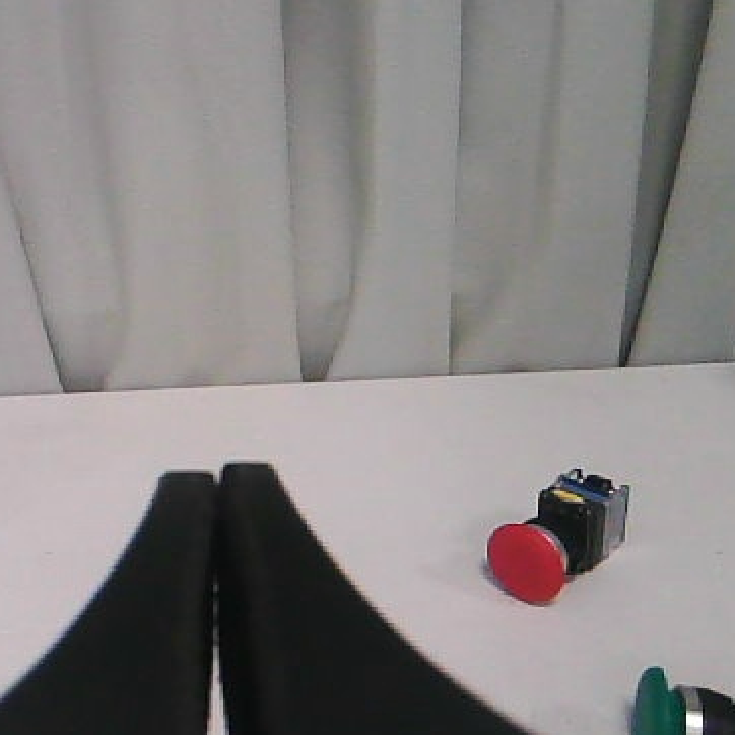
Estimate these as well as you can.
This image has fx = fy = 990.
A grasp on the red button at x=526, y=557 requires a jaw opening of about 4 cm.
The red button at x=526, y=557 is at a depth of 48 cm.
